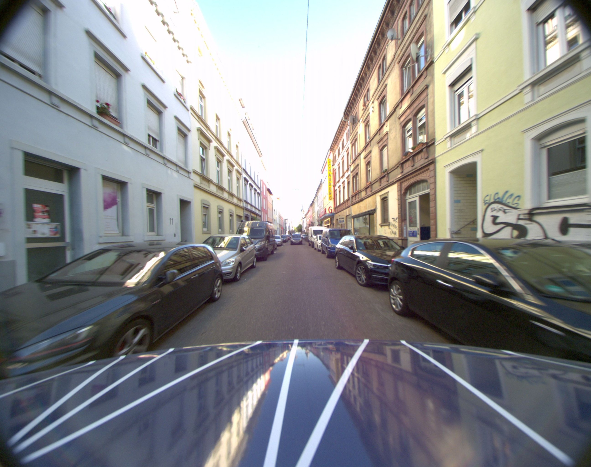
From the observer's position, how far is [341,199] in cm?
2819

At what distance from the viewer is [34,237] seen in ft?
16.2

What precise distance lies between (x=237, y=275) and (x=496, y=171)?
8627 millimetres

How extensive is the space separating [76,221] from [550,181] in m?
12.5

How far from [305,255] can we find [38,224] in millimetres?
12561

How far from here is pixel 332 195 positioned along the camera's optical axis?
32266 millimetres

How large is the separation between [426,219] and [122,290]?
13.2m

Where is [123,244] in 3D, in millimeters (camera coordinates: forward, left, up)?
(7033, 5851, -277)

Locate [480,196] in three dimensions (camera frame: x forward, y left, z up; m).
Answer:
(6.71, -5.94, 1.27)

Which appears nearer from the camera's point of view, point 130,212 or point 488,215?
point 488,215

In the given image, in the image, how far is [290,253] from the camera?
17.1 metres

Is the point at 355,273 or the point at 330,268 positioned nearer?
the point at 355,273

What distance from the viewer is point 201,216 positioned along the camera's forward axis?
12946mm

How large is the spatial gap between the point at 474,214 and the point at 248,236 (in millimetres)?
11654

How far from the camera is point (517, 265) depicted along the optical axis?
86.7 inches

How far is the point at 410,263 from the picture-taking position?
12.1 feet

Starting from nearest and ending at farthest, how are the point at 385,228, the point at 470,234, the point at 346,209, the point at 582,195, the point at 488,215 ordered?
1. the point at 582,195
2. the point at 488,215
3. the point at 470,234
4. the point at 385,228
5. the point at 346,209

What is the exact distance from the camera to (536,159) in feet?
17.0

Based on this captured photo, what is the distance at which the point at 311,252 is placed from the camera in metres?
17.4

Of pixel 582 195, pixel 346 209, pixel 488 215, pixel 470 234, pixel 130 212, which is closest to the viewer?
pixel 582 195

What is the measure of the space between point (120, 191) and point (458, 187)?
12312mm

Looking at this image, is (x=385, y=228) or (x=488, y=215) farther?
(x=385, y=228)

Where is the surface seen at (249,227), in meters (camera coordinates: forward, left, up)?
(13.05, 2.97, 0.50)
